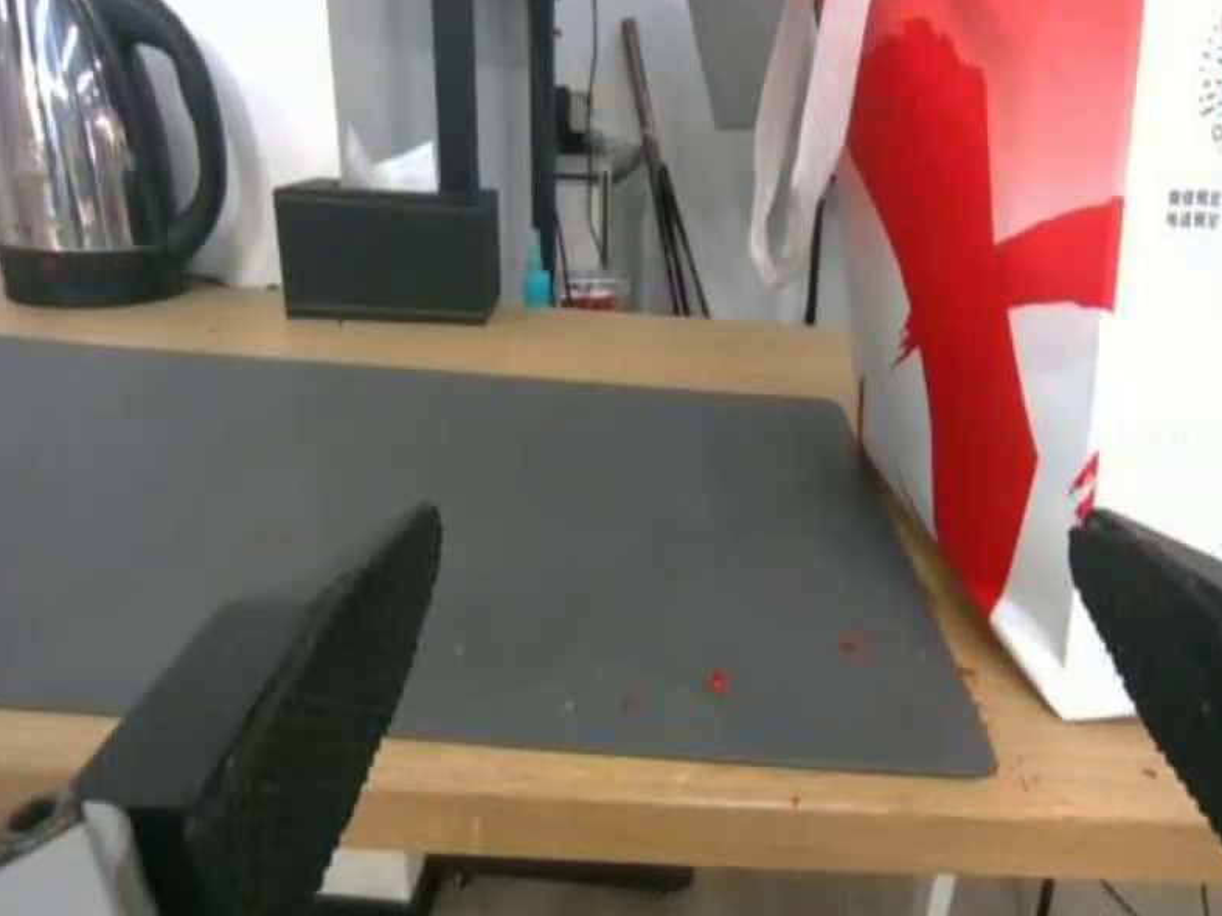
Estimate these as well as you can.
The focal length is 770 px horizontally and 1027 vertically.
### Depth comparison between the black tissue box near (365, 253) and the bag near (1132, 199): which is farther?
Farther: the black tissue box

